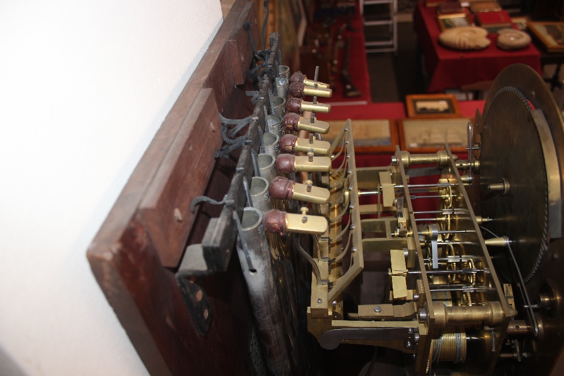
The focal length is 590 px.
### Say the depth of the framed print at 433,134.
253.6 centimetres

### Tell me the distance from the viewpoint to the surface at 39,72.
96.0 centimetres

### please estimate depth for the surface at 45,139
96.4 centimetres

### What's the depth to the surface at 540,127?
138.9 centimetres

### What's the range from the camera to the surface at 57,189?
97.7 centimetres

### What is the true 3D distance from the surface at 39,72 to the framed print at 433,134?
189.5 centimetres

